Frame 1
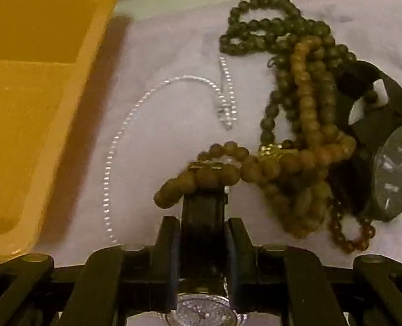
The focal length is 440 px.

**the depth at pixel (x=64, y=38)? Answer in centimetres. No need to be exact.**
34

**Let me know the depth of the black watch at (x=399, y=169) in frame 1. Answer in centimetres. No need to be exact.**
18

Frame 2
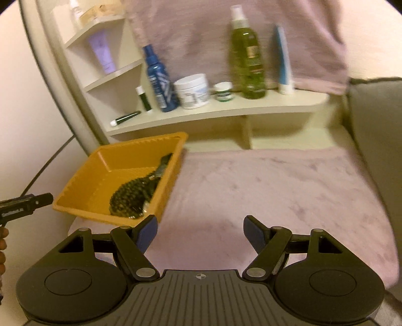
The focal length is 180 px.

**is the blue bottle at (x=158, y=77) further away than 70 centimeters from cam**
No.

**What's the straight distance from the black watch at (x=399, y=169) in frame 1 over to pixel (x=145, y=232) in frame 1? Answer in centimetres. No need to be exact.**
13

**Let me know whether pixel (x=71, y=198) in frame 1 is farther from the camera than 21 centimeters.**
Yes.

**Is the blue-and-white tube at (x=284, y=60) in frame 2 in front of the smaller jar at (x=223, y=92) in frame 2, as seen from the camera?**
Yes.

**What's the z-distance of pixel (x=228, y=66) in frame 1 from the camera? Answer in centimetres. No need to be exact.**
28

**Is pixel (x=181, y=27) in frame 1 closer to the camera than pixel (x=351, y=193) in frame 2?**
No.

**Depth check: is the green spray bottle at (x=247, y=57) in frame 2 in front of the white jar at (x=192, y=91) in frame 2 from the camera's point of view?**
Yes.

